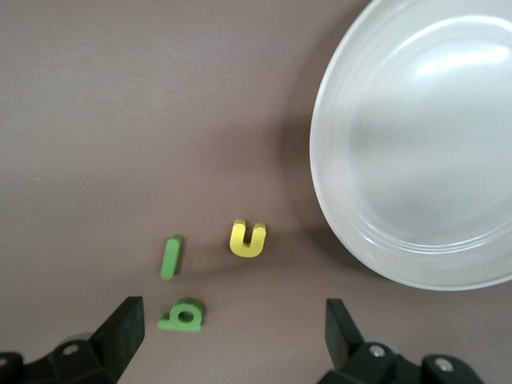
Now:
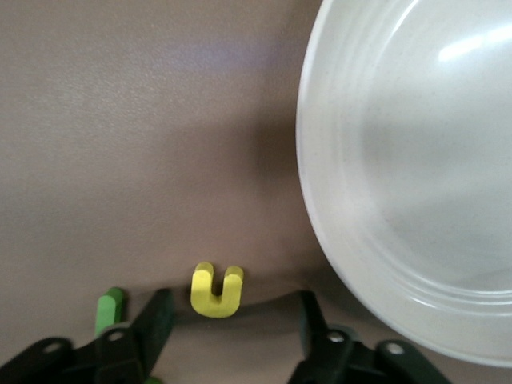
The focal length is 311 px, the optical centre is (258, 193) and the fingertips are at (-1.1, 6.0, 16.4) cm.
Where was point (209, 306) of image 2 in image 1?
[242, 249]
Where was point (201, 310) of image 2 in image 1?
[236, 251]
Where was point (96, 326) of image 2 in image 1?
[163, 261]
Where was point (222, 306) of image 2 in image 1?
[251, 249]
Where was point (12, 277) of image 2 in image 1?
[105, 225]
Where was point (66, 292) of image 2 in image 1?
[142, 236]
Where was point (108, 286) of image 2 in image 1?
[172, 233]
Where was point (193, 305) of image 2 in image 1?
[231, 248]
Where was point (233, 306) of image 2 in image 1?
[258, 249]
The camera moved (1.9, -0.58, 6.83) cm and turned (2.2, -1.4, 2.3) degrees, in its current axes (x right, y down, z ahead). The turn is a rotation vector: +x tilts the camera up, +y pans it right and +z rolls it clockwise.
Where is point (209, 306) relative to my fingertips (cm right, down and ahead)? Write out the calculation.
Same point in image 1: (242, 249)
Lens distortion: small
With the camera's turn undone = (242, 249) rotated by (-2.2, 1.4, -2.3) degrees = (252, 262)
Disparity in y = 262 - 306 = -44 px
Pixels from centre = 262 - 193 = 69 px
Depth = (focal length * move down - pixels from centre * move ahead) / disparity = (311 * (-0.58) - 69 * 6.83) / (-44) = (-180.38 - 471.27) / (-44) = -651.65 / (-44) = 14.8 cm
Right of the camera = (x - centre x) * depth / focal length = (209 - 258) * 14.8 / 311 = -2.3 cm
Down from the camera = (y - centre y) * depth / focal length = (306 - 193) * 14.8 / 311 = 5.4 cm
Offset = (right, down, depth) - fingertips = (-2.3, 5.4, 14.8) - (-1.1, 6.0, 16.4) = (-1.2, -0.6, -1.6) cm
Is that point where the fingertips would close? yes
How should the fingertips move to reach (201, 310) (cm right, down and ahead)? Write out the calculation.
Same point in image 1: (236, 251)
Lens distortion: small
With the camera's turn undone = (236, 251) rotated by (-2.2, 1.4, -2.3) degrees = (246, 264)
Disparity in y = 264 - 310 = -46 px
Pixels from centre = 264 - 193 = 71 px
Depth = (focal length * move down - pixels from centre * move ahead) / disparity = (311 * (-0.58) - 71 * 6.83) / (-46) = (-180.38 - 484.93) / (-46) = -665.31 / (-46) = 14.5 cm
Right of the camera = (x - centre x) * depth / focal length = (201 - 258) * 14.5 / 311 = -2.7 cm
Down from the camera = (y - centre y) * depth / focal length = (310 - 193) * 14.5 / 311 = 5.5 cm
Offset = (right, down, depth) - fingertips = (-2.7, 5.5, 14.5) - (-1.1, 6.0, 16.4) = (-1.6, -0.5, -1.9) cm
Is that point where the fingertips would close? yes
